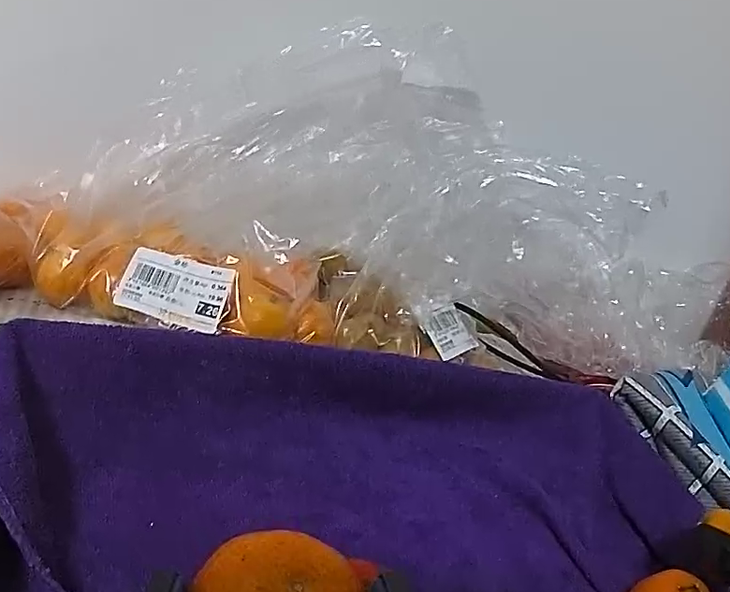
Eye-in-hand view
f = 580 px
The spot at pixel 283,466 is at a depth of 0.218 meters.
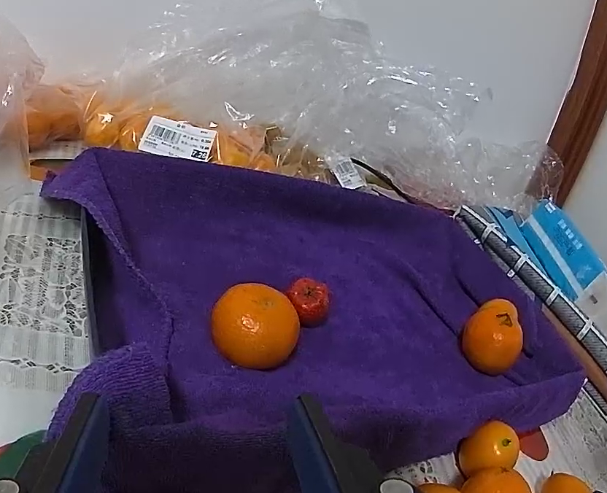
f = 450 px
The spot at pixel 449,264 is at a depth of 0.380 meters.
